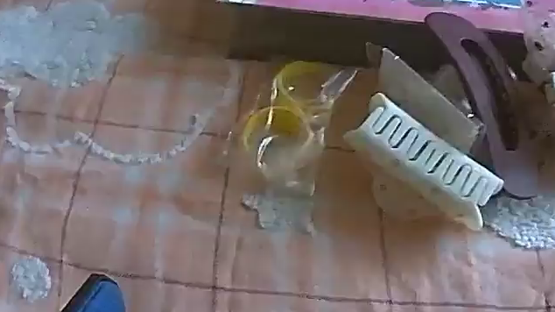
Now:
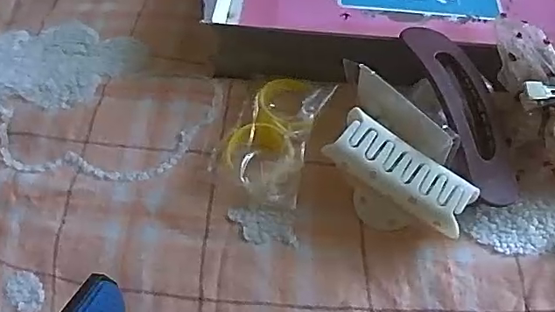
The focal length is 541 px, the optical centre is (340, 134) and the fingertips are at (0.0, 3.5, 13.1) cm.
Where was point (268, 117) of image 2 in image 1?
[286, 101]
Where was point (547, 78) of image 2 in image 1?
out of view
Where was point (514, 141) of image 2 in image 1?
[537, 132]
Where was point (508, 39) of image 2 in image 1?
[534, 28]
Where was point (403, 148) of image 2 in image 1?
[427, 136]
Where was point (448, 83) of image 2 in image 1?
[473, 70]
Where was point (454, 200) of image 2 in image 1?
[478, 191]
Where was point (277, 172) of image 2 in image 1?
[295, 157]
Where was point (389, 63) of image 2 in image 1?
[413, 48]
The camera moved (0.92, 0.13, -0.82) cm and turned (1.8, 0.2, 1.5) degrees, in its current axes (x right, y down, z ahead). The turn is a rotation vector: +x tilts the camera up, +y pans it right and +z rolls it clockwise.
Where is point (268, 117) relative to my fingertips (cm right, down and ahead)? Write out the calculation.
Same point in image 1: (286, 101)
Lens distortion: small
With the camera's turn undone = (286, 101) rotated by (-1.8, -0.2, -1.5) degrees = (284, 119)
Shift in x = 284 - 268 = 16 px
Pixels from centre = 284 - 340 = -56 px
Depth = (focal length * move right - pixels from centre * move ahead) / shift = (541 * 0.92 - (-56) * (-0.82)) / 16 = (497.72 - 45.92) / 16 = 451.8 / 16 = 28.2 cm
Right of the camera = (x - centre x) * depth / focal length = (268 - 340) * 28.2 / 541 = -3.8 cm
Down from the camera = (y - centre y) * depth / focal length = (117 - 134) * 28.2 / 541 = -0.9 cm
From the fingertips = (right, down, depth) - fingertips = (-3.8, -0.9, 28.2) - (0.0, 3.5, 13.1) = (-3.8, -4.4, 15.1) cm
Would the fingertips close on that exact spot? no
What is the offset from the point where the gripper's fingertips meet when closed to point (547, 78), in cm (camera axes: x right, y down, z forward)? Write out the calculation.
Same point in image 1: out of view, so can't triangulate
Estimated depth: about 27.0 cm
Right of the camera: about 11.0 cm
Down from the camera: about -3.0 cm
From the fingertips = (right, down, depth) - fingertips = (11.0, -3.0, 27.0) - (0.0, 3.5, 13.1) = (11.0, -6.5, 13.9) cm
Would the fingertips close on that exact spot? no
